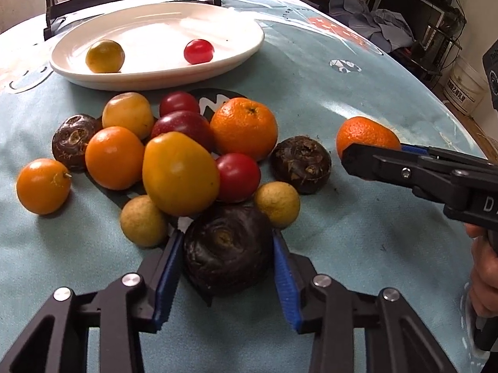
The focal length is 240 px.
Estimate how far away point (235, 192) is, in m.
0.129
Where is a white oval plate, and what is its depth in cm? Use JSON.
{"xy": [153, 35], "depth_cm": 27.3}
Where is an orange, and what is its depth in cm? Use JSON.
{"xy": [114, 153], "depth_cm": 12.4}
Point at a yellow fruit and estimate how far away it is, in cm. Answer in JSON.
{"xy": [179, 172], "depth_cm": 10.2}
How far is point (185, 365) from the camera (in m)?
0.086
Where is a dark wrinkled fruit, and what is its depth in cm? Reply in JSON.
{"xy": [300, 161], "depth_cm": 14.7}
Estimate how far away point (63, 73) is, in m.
0.159
